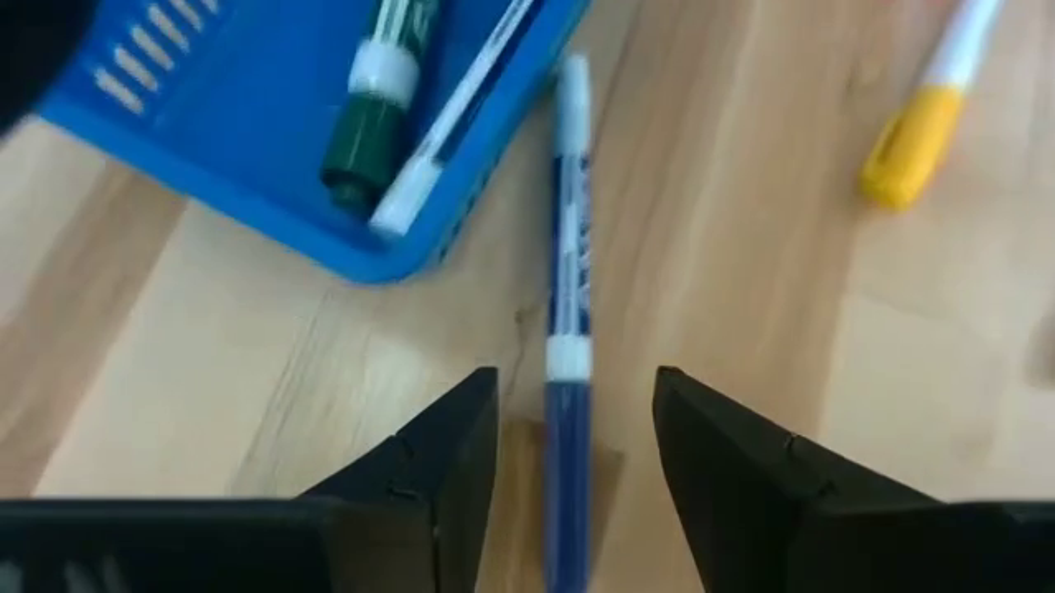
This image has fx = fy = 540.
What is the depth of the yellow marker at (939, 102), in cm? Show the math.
Real size ≈ 1.4 cm
Edge pixels: (913, 87), (960, 115)
Apparent size = √((960 - 913)² + (115 - 87)²) = 55 px
Distance from the camera = focal length · real size / apparent size = 540 · 1.4 / 55 = 13.7 cm
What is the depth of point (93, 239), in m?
0.141
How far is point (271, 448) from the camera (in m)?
0.130
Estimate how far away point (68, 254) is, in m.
0.140
